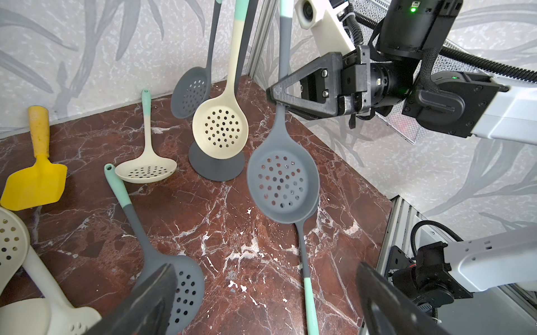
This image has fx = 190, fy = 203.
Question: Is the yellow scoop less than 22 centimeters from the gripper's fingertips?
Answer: nope

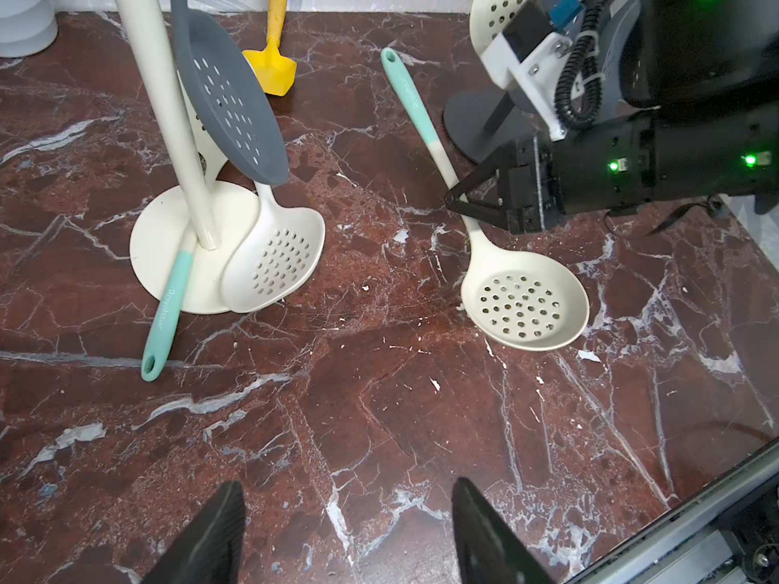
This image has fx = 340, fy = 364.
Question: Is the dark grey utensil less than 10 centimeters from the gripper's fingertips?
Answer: nope

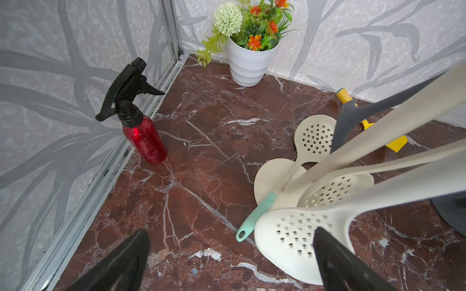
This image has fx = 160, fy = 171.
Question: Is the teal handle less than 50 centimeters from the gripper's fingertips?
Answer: yep

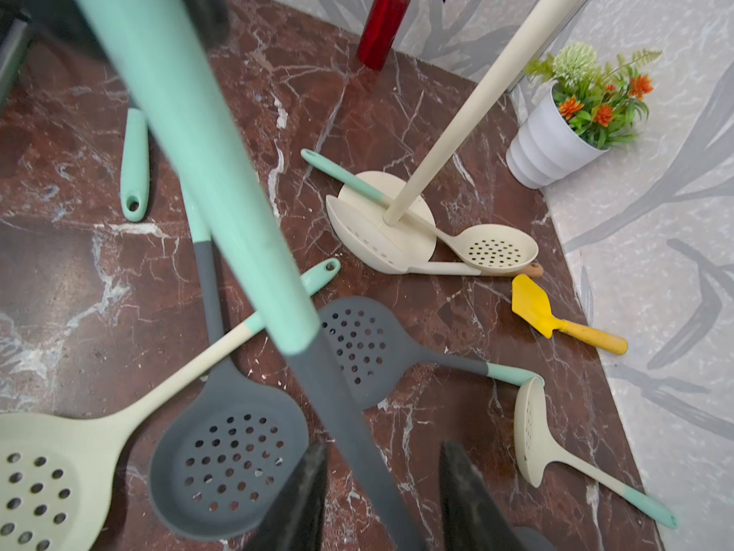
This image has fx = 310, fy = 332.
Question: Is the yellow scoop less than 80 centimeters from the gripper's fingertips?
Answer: yep

